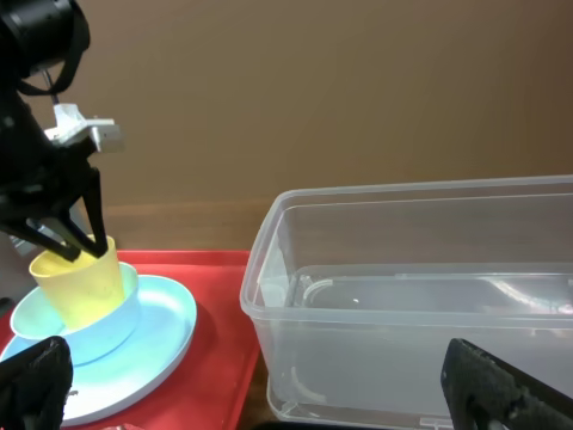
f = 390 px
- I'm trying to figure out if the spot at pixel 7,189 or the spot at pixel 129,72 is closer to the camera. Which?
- The spot at pixel 7,189
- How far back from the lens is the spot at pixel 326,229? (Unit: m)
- 0.385 m
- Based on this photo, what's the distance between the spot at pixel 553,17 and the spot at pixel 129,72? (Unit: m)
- 0.561 m
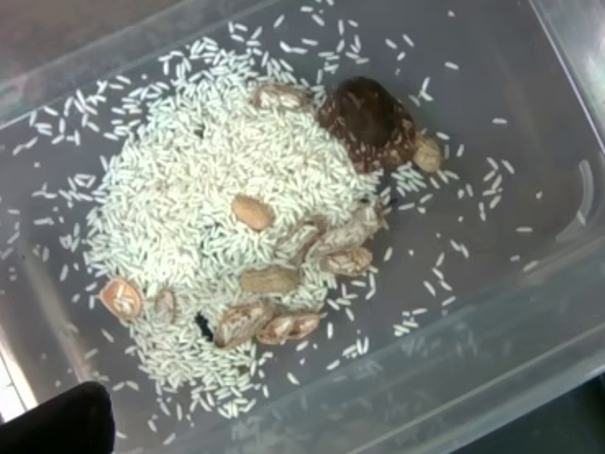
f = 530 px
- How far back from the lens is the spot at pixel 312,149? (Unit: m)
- 0.236 m
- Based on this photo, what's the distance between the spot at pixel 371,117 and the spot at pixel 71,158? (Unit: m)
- 0.133 m
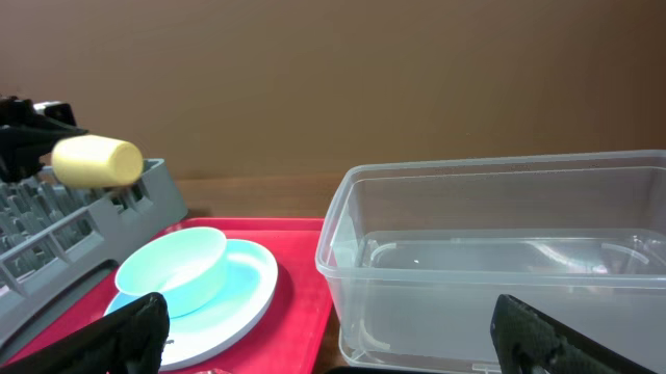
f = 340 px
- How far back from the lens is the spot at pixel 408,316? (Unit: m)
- 0.252 m
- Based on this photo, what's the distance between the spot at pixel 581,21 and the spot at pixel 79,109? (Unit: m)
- 0.909 m
